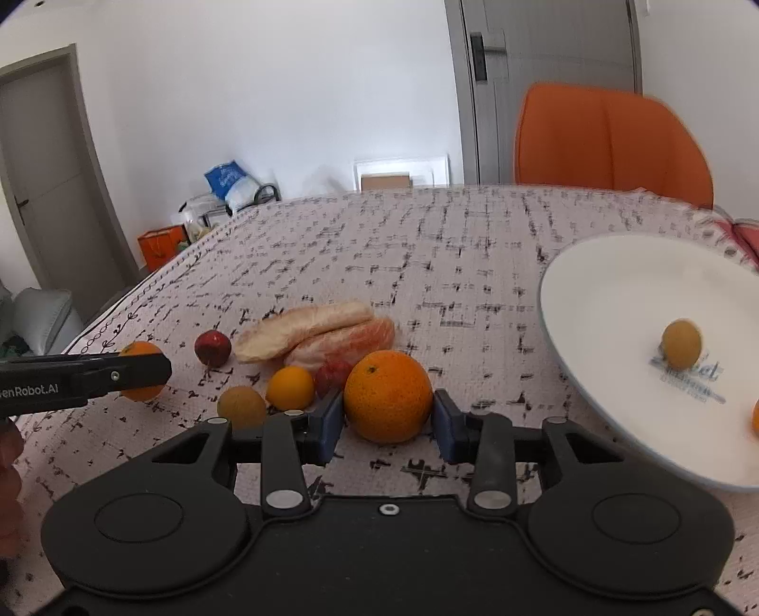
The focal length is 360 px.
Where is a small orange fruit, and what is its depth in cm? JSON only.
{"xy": [388, 390], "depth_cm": 14.2}
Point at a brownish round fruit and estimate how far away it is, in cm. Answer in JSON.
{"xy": [241, 405], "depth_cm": 16.3}
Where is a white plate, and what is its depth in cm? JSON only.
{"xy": [610, 296], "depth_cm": 19.5}
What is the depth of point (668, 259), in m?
0.20
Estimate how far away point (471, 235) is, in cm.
31.7
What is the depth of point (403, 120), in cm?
149.0
